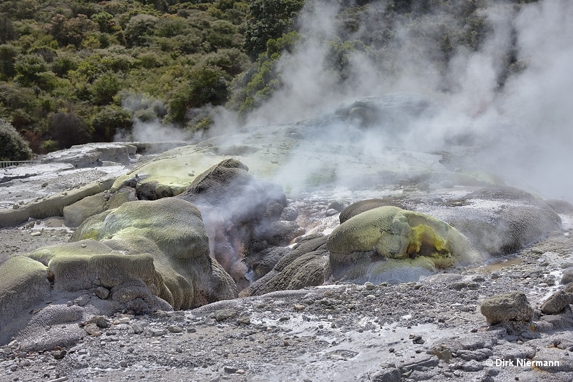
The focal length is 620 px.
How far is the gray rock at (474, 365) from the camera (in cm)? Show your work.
Opposite edges: (462, 368), (483, 365)
Actual size ≈ 11.1 cm
Apparent size = √((483 - 462)² + (368 - 365)²) = 21 px
Depth = focal length × actual size / apparent size = 620 × 11.1 / 21 = 327.7 cm
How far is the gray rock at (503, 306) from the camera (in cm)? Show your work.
Opposite edges: (480, 311), (531, 305)
Actual size ≈ 29.6 cm
Apparent size = √((531 - 480)² + (311 - 305)²) = 51 px
Depth = focal length × actual size / apparent size = 620 × 29.6 / 51 = 359.8 cm
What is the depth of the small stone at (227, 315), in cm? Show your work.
Opposite edges: (214, 317), (236, 311)
Actual size ≈ 15.2 cm
Apparent size = √((236 - 214)² + (317 - 311)²) = 23 px
Depth = focal length × actual size / apparent size = 620 × 15.2 / 23 = 409.7 cm
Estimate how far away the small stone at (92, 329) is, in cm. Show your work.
Opposite edges: (83, 329), (99, 329)
Actual size ≈ 10.0 cm
Apparent size = 99 - 83 = 16 px
Depth = focal length × actual size / apparent size = 620 × 10.0 / 16 = 387.5 cm
